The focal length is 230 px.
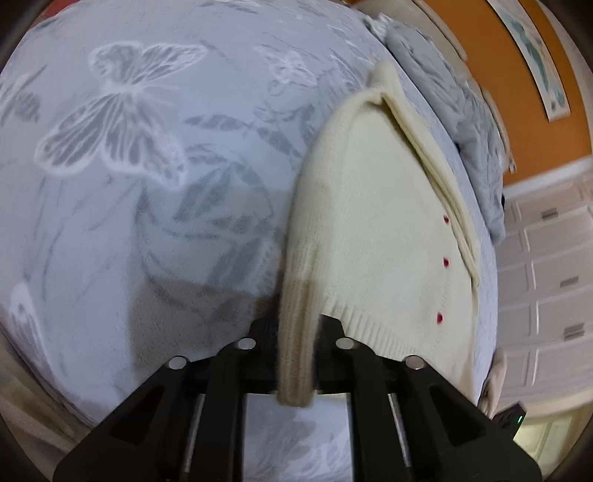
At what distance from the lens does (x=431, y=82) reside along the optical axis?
2.330 feet

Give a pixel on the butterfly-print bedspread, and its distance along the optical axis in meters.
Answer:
(130, 167), 0.085 meters

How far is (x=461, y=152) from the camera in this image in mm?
876

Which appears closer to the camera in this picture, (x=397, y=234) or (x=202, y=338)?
(x=202, y=338)

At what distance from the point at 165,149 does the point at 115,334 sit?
0.305 ft

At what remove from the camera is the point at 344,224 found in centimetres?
15.1

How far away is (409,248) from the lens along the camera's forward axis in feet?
0.653

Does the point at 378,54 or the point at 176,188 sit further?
the point at 378,54

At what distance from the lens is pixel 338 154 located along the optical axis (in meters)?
0.147

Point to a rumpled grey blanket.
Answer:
(460, 122)

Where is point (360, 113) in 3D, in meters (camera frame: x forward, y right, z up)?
(0.210, 0.068, 0.137)

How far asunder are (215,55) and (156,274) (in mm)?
167

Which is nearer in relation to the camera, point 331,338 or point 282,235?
point 331,338

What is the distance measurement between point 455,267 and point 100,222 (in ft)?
1.304

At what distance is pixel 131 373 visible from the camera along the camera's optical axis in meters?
0.067

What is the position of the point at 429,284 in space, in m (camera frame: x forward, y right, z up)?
(0.212, 0.143, -0.046)

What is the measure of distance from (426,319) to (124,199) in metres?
0.260

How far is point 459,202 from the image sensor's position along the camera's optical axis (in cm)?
32.0

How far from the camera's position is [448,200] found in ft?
1.026

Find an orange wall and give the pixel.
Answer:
(519, 93)
